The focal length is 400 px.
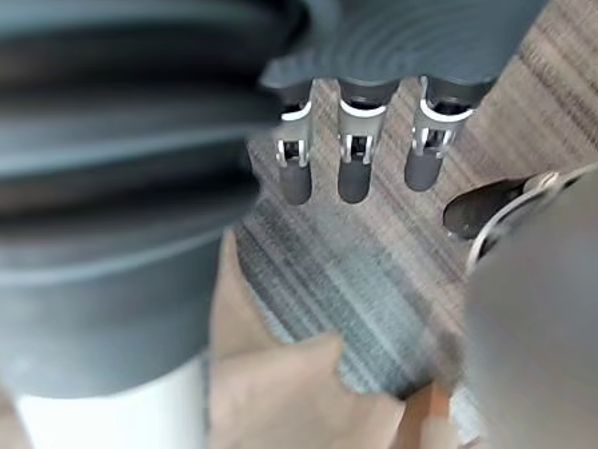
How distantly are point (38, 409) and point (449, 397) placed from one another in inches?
23.42

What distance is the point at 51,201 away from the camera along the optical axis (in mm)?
51

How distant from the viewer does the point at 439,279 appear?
558mm

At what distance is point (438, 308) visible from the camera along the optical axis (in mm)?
560

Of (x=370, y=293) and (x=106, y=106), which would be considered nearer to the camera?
(x=106, y=106)

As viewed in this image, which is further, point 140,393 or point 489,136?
point 489,136

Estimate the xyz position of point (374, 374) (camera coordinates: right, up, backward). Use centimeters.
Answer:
(11.1, -22.1, -57.9)

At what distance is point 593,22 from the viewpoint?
501 mm

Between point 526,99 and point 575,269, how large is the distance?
0.440 m

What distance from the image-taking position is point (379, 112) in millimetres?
152

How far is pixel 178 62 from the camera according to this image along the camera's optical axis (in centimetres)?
5.1

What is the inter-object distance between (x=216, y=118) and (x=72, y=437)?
58 mm

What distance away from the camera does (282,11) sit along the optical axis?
5.8 centimetres

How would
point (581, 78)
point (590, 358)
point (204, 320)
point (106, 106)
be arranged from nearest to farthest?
1. point (106, 106)
2. point (204, 320)
3. point (590, 358)
4. point (581, 78)

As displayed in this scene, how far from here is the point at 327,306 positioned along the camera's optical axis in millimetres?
593

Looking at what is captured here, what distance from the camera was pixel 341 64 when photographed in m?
0.088

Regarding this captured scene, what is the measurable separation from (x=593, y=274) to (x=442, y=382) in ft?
1.544

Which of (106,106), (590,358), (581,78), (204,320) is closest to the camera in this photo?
(106,106)

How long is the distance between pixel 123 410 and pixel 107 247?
3.1 centimetres

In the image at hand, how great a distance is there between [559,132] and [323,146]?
11.80 inches

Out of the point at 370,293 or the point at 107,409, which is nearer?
the point at 107,409

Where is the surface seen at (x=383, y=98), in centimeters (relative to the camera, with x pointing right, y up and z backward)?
(2.9, 4.3, -14.3)

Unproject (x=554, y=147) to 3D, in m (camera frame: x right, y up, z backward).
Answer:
(0.322, 0.096, -0.516)
